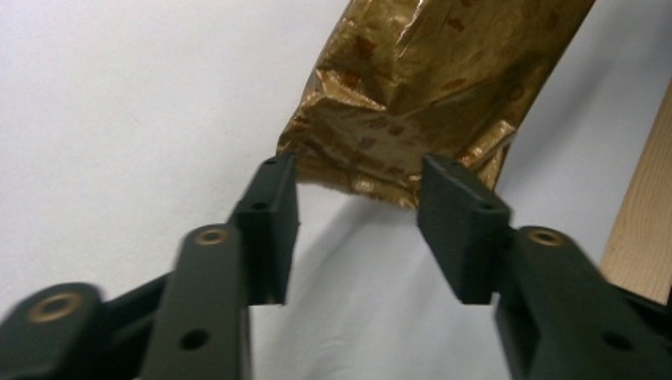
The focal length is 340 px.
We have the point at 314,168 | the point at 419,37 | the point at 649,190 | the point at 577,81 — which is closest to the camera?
the point at 419,37

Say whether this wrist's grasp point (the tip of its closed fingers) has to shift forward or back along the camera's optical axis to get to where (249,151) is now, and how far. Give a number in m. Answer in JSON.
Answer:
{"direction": "forward", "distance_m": 0.053}

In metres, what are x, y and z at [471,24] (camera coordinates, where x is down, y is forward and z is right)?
(-0.047, 0.097, 0.039)

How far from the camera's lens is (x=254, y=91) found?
18.6 centimetres

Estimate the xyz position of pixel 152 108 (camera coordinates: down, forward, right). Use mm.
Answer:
(-43, 181, -96)

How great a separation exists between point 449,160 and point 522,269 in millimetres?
41

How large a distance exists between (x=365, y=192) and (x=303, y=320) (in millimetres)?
53

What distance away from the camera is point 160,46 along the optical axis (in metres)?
0.207

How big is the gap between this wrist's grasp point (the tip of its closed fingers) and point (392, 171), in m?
0.019

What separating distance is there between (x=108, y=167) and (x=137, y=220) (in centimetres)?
3.7

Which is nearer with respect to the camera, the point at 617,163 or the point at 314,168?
the point at 314,168

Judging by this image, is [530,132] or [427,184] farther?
[530,132]

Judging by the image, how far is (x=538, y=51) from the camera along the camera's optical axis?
0.340 ft

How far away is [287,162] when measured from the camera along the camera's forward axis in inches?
4.02

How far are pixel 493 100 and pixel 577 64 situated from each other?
0.129m

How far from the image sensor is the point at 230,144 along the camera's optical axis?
0.167 metres

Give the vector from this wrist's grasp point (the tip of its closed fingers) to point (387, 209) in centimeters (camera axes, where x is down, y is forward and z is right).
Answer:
(0.2, 3.5, 1.2)

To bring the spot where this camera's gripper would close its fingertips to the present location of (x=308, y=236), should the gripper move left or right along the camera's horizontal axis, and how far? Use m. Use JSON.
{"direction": "left", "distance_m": 0.021}

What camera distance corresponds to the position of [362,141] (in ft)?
0.366

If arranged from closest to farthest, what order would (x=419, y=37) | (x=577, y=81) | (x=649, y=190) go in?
(x=419, y=37) < (x=649, y=190) < (x=577, y=81)

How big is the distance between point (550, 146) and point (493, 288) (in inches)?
4.55

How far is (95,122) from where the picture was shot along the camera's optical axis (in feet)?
0.580

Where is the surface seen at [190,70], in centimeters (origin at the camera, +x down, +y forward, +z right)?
(-6.8, 19.6, -8.2)

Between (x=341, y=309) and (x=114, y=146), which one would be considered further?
(x=114, y=146)

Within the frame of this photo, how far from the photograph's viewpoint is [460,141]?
116mm

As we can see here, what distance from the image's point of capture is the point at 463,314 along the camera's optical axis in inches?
4.88

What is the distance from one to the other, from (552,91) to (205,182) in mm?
185
